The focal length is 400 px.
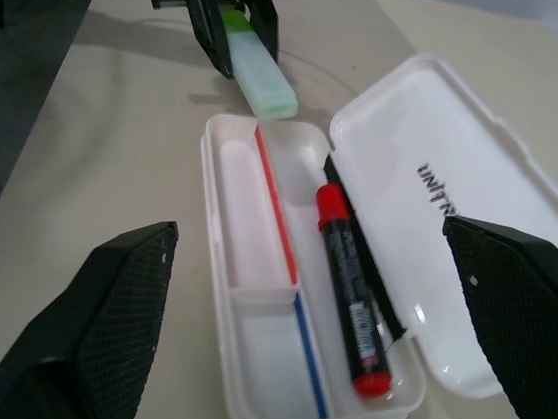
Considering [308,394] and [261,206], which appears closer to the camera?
[308,394]

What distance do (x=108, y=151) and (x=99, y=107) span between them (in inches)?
1.92

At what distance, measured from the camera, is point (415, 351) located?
20.4cm

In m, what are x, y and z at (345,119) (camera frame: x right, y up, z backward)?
(0.049, 0.066, -0.288)

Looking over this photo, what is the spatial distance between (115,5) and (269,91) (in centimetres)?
25.3

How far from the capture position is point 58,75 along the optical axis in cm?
30.1

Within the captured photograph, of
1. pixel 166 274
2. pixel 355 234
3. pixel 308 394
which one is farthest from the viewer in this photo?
pixel 355 234

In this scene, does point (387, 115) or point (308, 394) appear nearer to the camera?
point (308, 394)

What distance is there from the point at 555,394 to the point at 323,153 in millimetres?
235

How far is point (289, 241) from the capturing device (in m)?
0.222

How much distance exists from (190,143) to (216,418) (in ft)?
0.587

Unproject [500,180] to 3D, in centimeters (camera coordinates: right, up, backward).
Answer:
(11.2, 1.5, -19.7)

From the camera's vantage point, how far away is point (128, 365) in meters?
0.070

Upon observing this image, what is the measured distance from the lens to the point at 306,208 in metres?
0.261

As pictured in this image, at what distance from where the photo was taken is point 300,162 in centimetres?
28.8

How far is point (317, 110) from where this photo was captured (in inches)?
13.34

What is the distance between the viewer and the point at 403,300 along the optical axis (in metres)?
0.209

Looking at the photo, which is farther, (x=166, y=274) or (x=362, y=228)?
(x=362, y=228)

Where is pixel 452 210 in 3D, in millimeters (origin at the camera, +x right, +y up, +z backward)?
(93, -1, -209)

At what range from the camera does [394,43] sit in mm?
470

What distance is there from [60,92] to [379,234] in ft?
0.818

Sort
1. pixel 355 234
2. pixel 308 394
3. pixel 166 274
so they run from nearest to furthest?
pixel 166 274 < pixel 308 394 < pixel 355 234

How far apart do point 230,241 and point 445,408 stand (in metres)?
0.139
